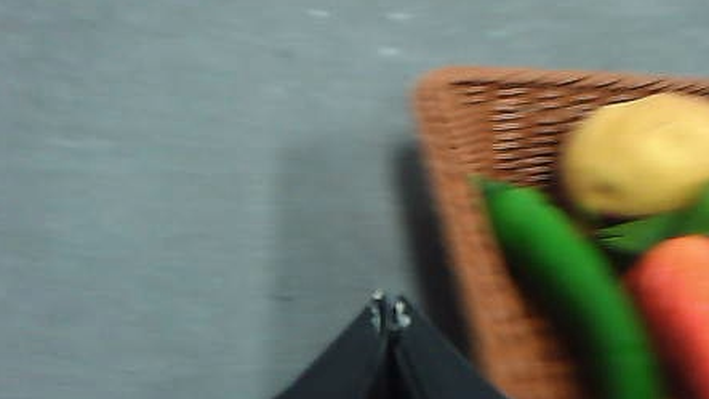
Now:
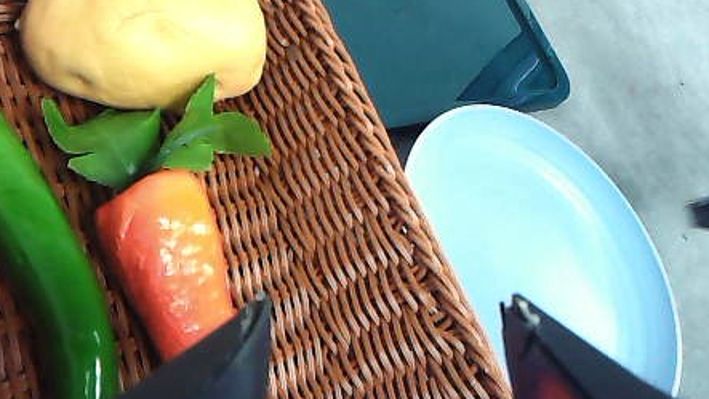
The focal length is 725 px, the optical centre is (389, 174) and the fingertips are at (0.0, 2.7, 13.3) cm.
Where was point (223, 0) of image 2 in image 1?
out of view
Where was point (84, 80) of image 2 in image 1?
[611, 190]
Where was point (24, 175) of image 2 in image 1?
[572, 242]
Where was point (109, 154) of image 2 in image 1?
[639, 234]
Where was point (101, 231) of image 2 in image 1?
[636, 285]
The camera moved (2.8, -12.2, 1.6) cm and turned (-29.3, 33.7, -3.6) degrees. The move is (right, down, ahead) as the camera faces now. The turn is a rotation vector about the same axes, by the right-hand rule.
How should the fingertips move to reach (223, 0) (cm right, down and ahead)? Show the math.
In image 1: out of view, so can't triangulate
Depth ≈ 28.9 cm
Right of the camera = (x - centre x) * depth / focal length = (223 - 389) * 28.9 / 725 = -6.6 cm
Down from the camera = (y - centre y) * depth / focal length = (0 - 174) * 28.9 / 725 = -6.9 cm
Offset = (right, down, depth) - fingertips = (-6.6, -6.9, 28.9) - (0.0, 2.7, 13.3) = (-6.6, -9.6, 15.6) cm
Between the fingers? no
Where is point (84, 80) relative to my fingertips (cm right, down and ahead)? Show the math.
In image 1: (611, 190)
Lens distortion: small
Corrected for the turn = (611, 190) rotated by (29.3, -33.7, 3.6) degrees = (174, -222)
Shift in y = -222 - 80 = -302 px
Pixels from centre = -222 - 174 = -396 px
Depth = (focal length * move down - pixels from centre * move ahead) / shift = (725 * (-12.2) - (-396) * 1.6) / (-302) = (-8845 - (-633.6)) / (-302) = -8211.4 / (-302) = 27.2 cm
Right of the camera = (x - centre x) * depth / focal length = (84 - 389) * 27.2 / 725 = -11.4 cm
Down from the camera = (y - centre y) * depth / focal length = (80 - 174) * 27.2 / 725 = -3.5 cm
Offset = (right, down, depth) - fingertips = (-11.4, -3.5, 27.2) - (0.0, 2.7, 13.3) = (-11.4, -6.2, 13.9) cm
Between the fingers? no
